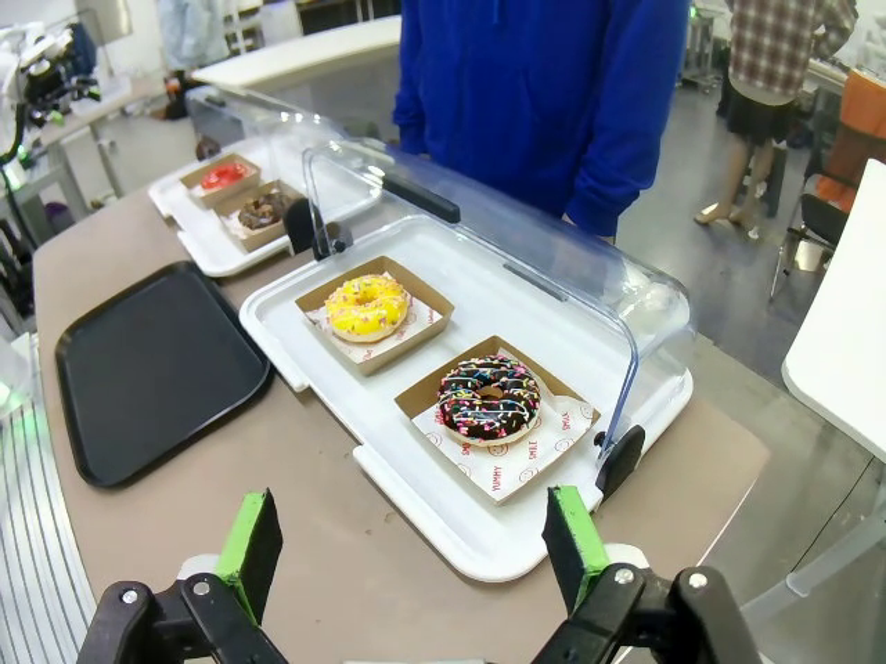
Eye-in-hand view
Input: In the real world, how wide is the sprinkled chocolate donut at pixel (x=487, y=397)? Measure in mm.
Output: Approximately 90 mm.
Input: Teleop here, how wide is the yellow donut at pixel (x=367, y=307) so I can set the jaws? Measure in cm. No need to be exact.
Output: It measures about 9 cm.
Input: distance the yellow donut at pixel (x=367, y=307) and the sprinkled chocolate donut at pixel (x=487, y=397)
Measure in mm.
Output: They're about 181 mm apart.
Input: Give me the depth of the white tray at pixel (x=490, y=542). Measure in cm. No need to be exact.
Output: Maybe 38 cm.
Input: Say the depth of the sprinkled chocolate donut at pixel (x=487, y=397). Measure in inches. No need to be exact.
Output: I'd estimate 17 in.
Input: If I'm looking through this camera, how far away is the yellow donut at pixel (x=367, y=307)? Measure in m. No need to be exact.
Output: The camera is 0.54 m from the yellow donut at pixel (x=367, y=307).
